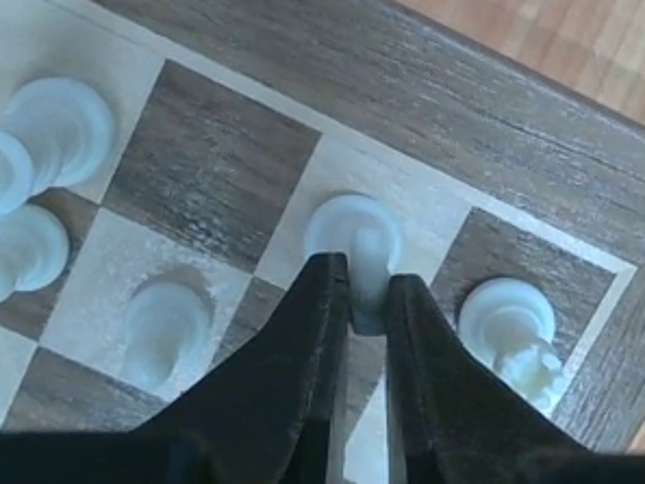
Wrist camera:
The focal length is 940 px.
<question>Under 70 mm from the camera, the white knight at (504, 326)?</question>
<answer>No.</answer>
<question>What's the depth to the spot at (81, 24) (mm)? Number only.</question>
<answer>163</answer>
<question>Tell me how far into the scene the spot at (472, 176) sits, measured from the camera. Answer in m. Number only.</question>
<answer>0.170</answer>
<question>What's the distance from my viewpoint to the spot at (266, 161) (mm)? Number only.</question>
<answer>169</answer>
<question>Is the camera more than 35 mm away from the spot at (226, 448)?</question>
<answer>Yes.</answer>
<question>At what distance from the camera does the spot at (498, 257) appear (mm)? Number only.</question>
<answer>174</answer>
